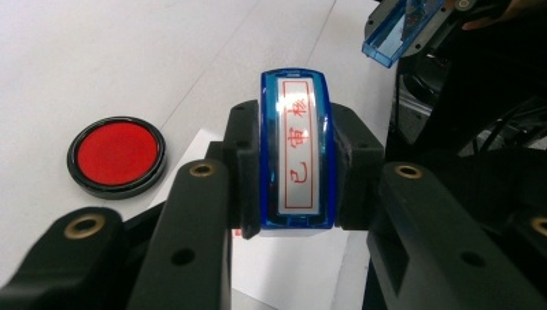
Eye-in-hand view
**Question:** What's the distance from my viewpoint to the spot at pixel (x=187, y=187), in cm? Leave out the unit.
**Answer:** 7.2

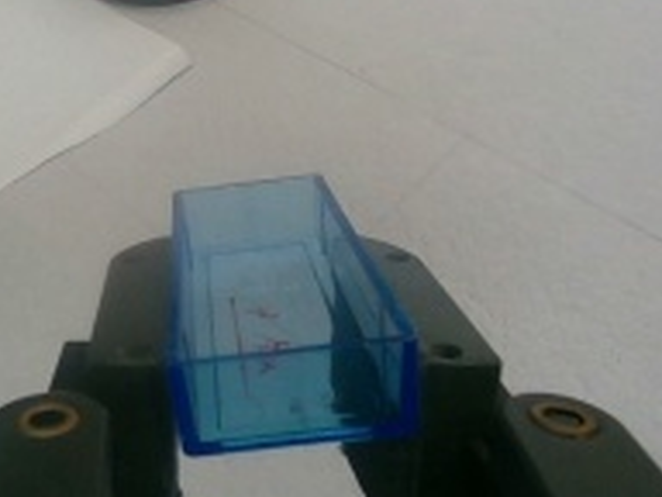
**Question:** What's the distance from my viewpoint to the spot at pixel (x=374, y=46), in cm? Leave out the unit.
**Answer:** 27.5

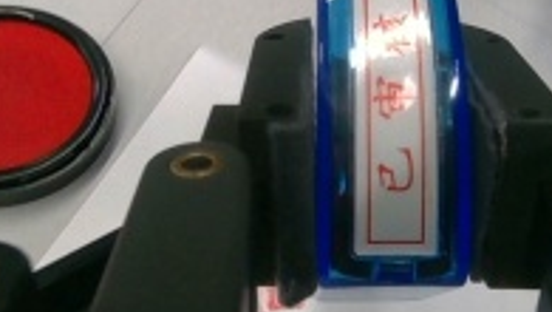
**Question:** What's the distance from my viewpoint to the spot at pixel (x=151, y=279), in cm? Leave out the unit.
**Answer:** 6.2

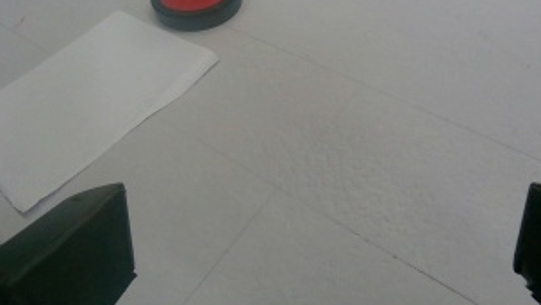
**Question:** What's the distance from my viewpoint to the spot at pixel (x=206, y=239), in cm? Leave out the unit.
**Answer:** 19.7

